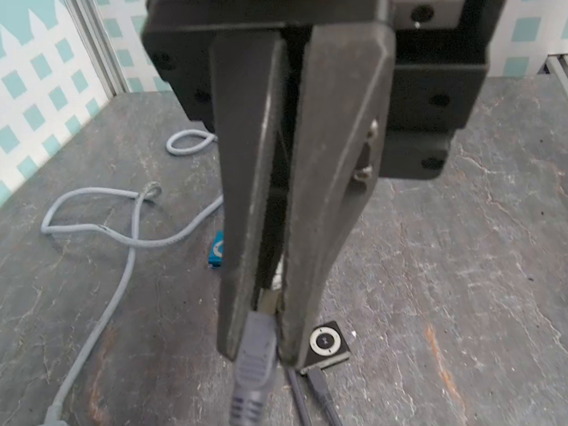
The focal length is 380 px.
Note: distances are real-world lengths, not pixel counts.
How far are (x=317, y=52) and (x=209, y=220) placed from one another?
340 millimetres

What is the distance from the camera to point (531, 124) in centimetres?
46.9

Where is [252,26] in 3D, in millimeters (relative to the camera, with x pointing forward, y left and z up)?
(107, 9, 46)

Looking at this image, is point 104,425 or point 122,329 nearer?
point 104,425

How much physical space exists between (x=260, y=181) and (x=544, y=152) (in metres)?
0.435

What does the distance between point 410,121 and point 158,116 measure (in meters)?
0.568

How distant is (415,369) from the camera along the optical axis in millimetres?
271

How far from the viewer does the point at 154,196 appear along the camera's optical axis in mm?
460

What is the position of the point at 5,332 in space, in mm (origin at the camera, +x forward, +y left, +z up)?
(344, 264, -107)

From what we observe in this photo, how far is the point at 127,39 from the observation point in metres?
0.714

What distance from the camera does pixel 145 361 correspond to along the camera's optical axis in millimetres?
303

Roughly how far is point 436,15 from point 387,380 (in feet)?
0.749

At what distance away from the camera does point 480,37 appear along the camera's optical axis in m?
0.113

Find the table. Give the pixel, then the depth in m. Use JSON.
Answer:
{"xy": [515, 329], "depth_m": 0.284}

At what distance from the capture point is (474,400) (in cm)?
25.1

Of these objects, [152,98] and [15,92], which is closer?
[15,92]

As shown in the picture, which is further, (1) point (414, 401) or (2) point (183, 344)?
(2) point (183, 344)

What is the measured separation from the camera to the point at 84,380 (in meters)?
0.298
